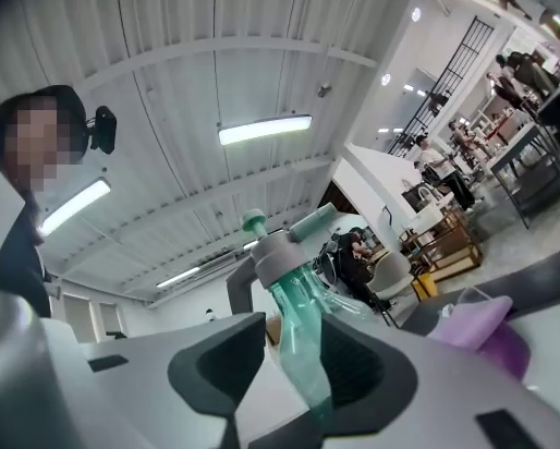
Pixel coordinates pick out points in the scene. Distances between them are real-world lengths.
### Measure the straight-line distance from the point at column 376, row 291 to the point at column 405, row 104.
About 7.08 metres.

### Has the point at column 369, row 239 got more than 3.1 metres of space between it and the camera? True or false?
True.

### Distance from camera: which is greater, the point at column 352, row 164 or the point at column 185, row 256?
The point at column 185, row 256.

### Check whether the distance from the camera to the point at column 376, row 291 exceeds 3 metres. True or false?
False.

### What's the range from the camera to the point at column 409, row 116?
About 5.02 metres.

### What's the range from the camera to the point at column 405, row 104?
About 4.41 metres.

